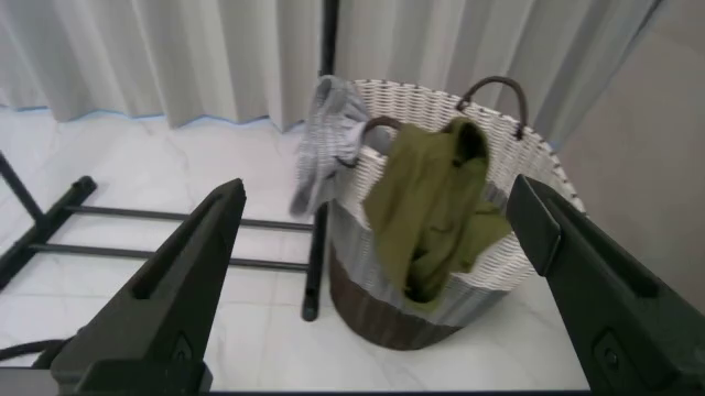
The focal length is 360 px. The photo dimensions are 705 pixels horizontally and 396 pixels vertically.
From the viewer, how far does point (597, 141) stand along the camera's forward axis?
113.4 cm

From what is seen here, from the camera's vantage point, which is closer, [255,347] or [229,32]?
[255,347]

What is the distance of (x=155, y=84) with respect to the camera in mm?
1340

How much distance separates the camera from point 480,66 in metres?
1.28

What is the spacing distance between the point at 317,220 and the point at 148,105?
89.1cm

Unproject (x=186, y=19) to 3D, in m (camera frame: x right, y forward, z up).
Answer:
(-0.549, 1.192, 0.602)

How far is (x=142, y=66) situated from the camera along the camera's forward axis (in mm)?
1289

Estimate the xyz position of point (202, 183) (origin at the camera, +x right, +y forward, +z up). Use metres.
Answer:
(-0.471, 1.138, 0.043)

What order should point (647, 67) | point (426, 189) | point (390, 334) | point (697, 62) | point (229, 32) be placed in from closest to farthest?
point (426, 189), point (390, 334), point (697, 62), point (647, 67), point (229, 32)

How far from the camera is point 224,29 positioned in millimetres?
1178

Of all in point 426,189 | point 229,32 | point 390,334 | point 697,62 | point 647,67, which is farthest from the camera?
point 229,32

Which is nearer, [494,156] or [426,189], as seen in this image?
[426,189]

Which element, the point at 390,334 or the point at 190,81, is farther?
the point at 190,81

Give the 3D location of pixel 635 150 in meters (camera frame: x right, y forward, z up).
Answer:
(0.816, 0.994, 0.132)

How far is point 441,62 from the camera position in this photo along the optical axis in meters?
1.27

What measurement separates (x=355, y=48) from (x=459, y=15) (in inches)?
14.19

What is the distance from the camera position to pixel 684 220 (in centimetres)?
83.9

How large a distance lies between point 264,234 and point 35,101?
114.6 cm

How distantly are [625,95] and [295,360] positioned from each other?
47.18 inches

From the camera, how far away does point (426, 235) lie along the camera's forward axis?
436mm

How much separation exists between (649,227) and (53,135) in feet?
6.24

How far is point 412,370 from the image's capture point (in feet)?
2.44

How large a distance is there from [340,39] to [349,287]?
0.86 metres
